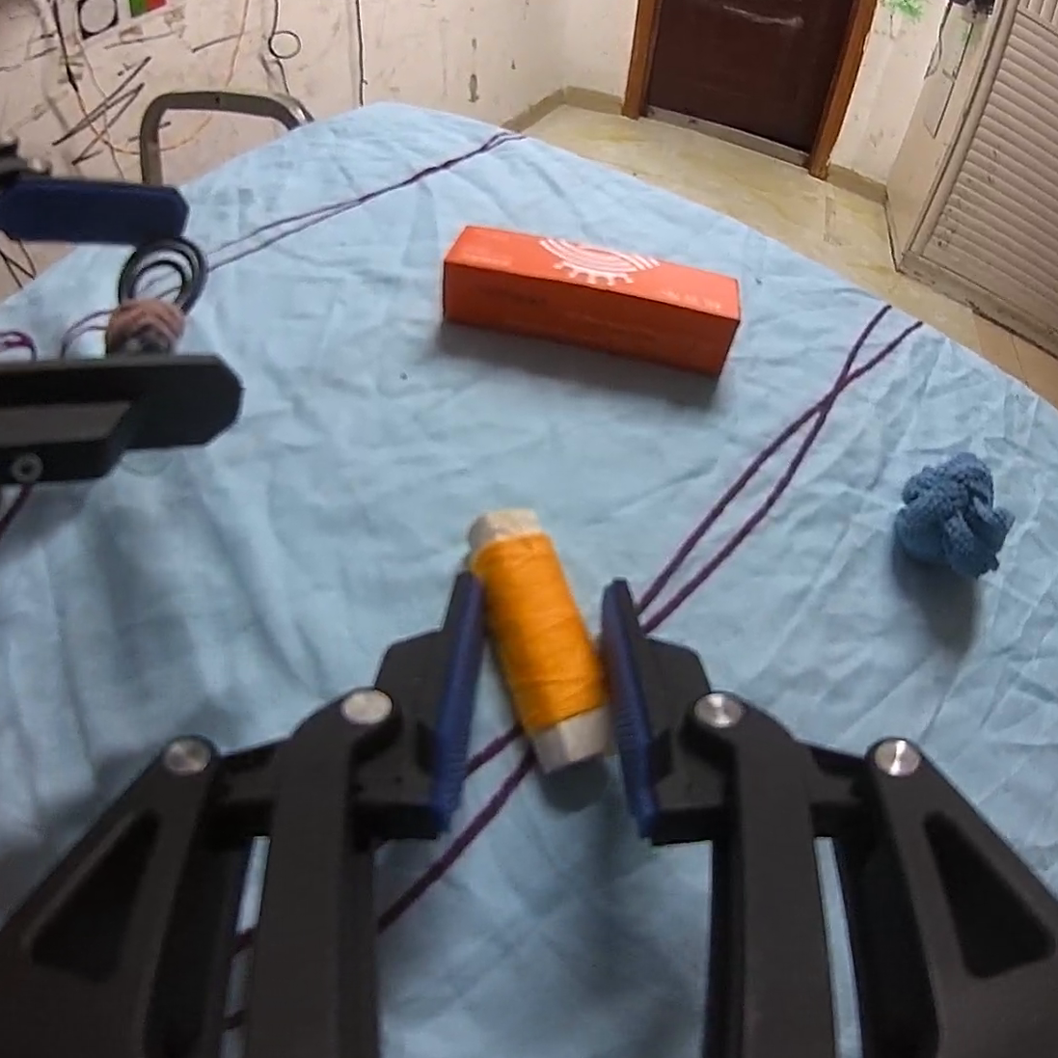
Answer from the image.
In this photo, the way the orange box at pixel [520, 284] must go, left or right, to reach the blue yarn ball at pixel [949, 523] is right.
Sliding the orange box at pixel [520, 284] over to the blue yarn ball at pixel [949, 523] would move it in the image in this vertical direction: down.
